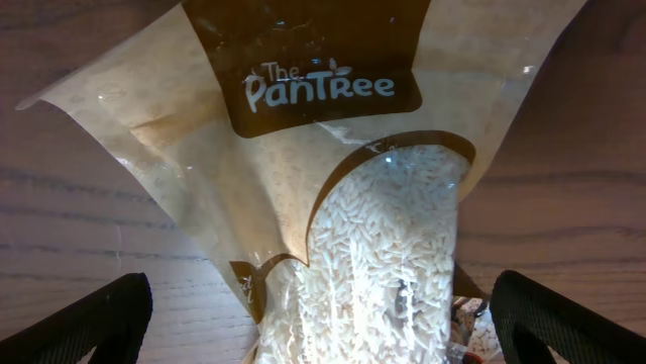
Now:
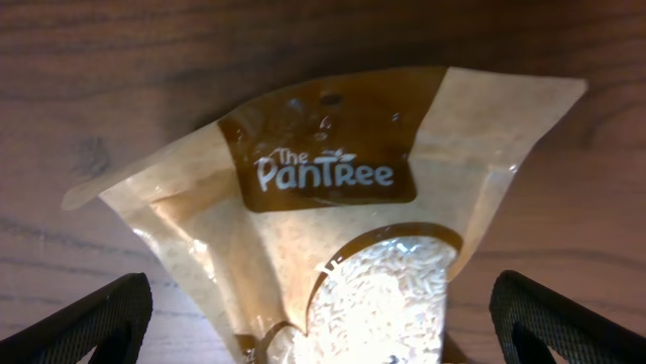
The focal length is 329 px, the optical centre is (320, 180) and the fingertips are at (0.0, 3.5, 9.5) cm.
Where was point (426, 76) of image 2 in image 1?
out of view
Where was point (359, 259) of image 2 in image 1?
[360, 175]
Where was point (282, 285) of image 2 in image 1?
[279, 215]
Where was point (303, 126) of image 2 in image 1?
[291, 38]
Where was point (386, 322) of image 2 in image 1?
[392, 243]
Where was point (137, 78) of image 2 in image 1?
out of view
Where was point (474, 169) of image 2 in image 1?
[487, 74]
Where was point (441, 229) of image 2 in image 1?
[450, 136]
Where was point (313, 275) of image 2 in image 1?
[310, 198]
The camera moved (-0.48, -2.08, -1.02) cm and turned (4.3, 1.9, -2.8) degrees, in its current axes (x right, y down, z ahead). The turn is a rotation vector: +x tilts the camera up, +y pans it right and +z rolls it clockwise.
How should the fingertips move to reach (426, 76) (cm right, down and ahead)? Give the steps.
Match in image 1: out of view, so can't triangulate
Depth by eye ~ 9.6 cm
Right of the camera = (x - centre x) * depth / focal length = (426 - 320) * 9.6 / 329 = 3.1 cm
Down from the camera = (y - centre y) * depth / focal length = (76 - 180) * 9.6 / 329 = -3.0 cm
From the fingertips = (right, down, depth) - fingertips = (3.1, -3.0, 9.6) - (0.0, 3.5, 9.5) = (3.1, -6.5, 0.1) cm
Between the fingers? no
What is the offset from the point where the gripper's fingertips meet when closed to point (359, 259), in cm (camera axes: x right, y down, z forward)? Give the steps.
Match in image 1: (360, 175)
Lens distortion: small
Corrected for the turn = (360, 175) rotated by (-4.3, -1.9, 2.8) degrees = (349, 201)
Shift in y = 201 - 259 = -58 px
Pixels from centre = 201 - 180 = 21 px
Depth = (focal length * move down - pixels from centre * move ahead) / shift = (329 * (-2.08) - 21 * (-1.02)) / (-58) = (-684.32 - (-21.42)) / (-58) = -662.9 / (-58) = 11.4 cm
Right of the camera = (x - centre x) * depth / focal length = (359 - 320) * 11.4 / 329 = 1.4 cm
Down from the camera = (y - centre y) * depth / focal length = (259 - 180) * 11.4 / 329 = 2.7 cm
From the fingertips = (right, down, depth) - fingertips = (1.4, 2.7, 11.4) - (0.0, 3.5, 9.5) = (1.4, -0.8, 1.9) cm
Between the fingers? no
